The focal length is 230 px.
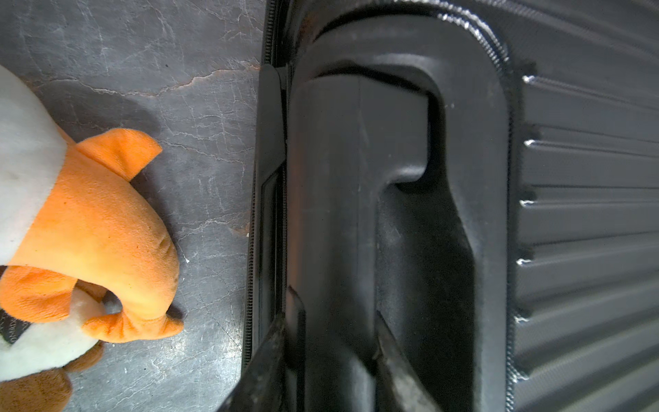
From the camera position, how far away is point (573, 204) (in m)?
0.106

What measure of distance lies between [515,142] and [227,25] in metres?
0.240

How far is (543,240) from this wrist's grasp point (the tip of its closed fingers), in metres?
0.099

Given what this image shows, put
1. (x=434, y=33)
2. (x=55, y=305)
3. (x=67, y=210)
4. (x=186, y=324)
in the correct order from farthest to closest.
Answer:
(x=186, y=324), (x=55, y=305), (x=67, y=210), (x=434, y=33)

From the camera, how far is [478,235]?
8.5 centimetres

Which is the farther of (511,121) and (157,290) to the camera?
(157,290)

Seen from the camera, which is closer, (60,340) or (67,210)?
(67,210)

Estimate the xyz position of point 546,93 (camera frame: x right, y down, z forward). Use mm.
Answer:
(88, -40, 93)

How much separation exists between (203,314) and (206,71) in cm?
21.3

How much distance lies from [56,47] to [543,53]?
11.81 inches

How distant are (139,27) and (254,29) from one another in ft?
0.299

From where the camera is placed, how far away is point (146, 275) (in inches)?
6.53

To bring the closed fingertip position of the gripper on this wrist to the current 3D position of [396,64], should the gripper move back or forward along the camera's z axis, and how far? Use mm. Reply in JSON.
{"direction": "back", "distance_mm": 21}

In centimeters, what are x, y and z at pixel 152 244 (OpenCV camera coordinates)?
(-12.8, 3.1, 16.6)

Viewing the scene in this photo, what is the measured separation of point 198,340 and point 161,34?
0.260m

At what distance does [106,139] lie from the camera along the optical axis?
156 millimetres

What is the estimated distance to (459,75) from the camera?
7.8 centimetres

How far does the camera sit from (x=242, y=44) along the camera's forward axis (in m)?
0.215

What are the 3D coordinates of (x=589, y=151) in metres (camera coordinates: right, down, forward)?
(0.123, -0.021, 0.108)

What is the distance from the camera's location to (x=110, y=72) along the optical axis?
181 mm

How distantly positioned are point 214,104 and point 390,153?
0.196 m

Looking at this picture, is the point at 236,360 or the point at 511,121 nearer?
the point at 511,121

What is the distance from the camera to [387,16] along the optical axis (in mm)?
74

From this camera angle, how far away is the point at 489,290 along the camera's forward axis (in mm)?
86

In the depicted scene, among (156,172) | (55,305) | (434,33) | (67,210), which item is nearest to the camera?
(434,33)

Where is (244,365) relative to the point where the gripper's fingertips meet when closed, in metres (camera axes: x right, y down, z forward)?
(-0.059, 0.058, 0.064)

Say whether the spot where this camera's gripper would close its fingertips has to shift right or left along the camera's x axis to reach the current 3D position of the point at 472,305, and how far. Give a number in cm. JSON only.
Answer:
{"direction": "right", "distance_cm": 5.4}
